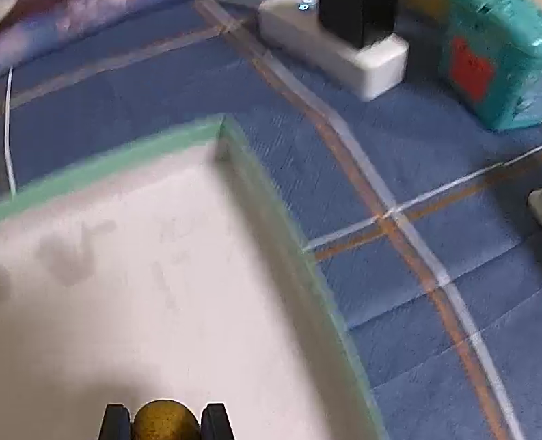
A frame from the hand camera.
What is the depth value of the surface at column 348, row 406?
about 15.4 centimeters
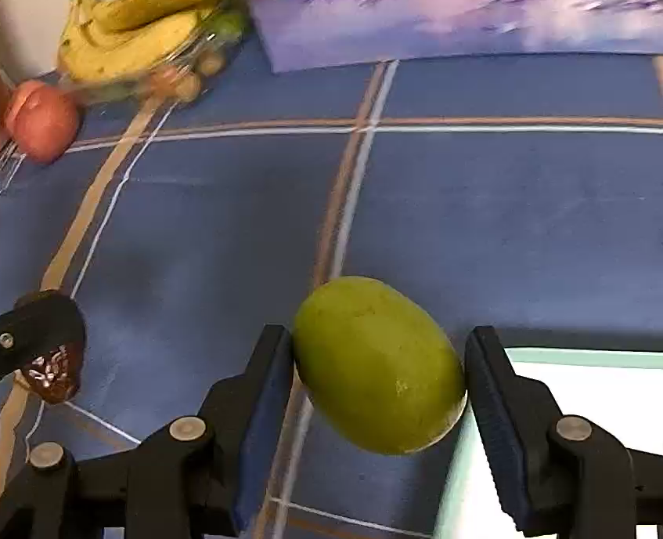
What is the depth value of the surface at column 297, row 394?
about 23.2 centimeters
